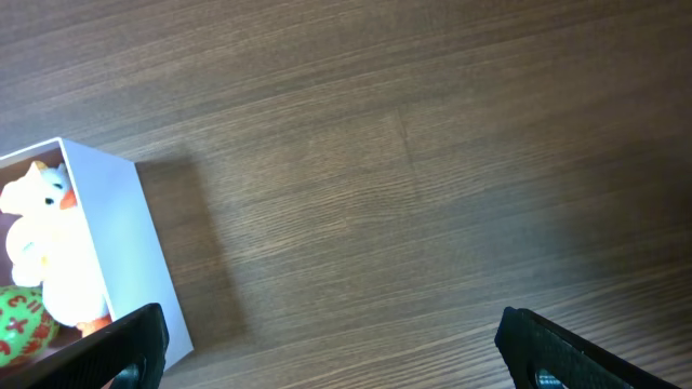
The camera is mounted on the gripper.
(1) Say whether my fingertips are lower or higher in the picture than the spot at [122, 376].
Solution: higher
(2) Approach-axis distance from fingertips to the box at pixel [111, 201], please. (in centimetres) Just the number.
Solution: 18.2
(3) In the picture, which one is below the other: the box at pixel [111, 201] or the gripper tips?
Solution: the gripper tips
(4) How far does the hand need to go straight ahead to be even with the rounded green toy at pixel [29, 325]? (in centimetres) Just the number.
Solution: 13.8
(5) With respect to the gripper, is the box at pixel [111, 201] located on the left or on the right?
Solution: left
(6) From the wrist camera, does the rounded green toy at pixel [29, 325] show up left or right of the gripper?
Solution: left
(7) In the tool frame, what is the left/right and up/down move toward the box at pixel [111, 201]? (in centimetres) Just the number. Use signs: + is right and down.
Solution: -18.9, 5.3
